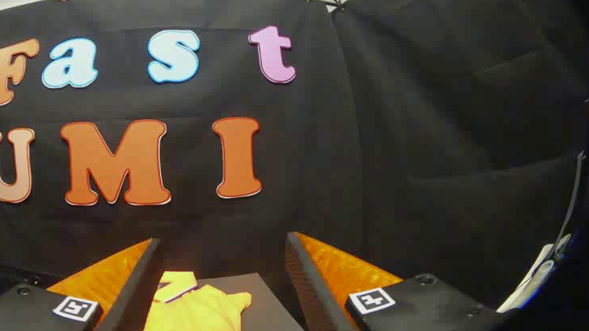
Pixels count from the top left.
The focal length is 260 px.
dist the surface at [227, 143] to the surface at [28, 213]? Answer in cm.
81.6
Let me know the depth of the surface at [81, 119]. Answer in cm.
61.5
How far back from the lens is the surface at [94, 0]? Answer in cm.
57.8
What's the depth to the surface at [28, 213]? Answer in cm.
51.9
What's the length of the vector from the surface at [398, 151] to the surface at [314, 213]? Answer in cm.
44.1
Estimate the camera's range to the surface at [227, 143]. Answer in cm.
86.6
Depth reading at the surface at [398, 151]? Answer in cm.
99.3
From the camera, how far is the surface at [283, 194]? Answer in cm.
97.9
